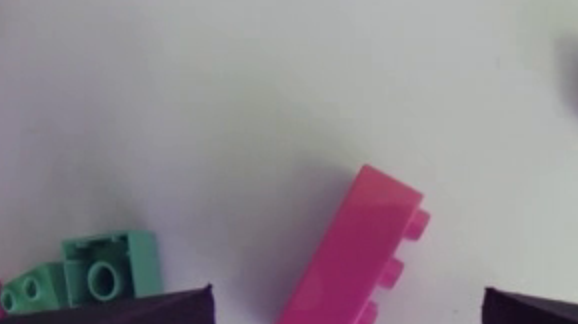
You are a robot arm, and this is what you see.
Question: Estimate the distance from the camera to the spot at (561, 307).
Answer: 7.6 centimeters

Question: Does the camera see the spot at (345, 249) from a shorter distance than the spot at (127, 265)? True or false?
Answer: true

Question: Camera-to-red brick at (347, 279) range?
Answer: 11.9 centimeters

Question: Is it the case that the spot at (95, 51) lies farther from the camera than the spot at (545, 135)? True or false?
Answer: true

Question: What's the camera depth reading for the spot at (491, 195)?
Answer: 14.4 centimeters

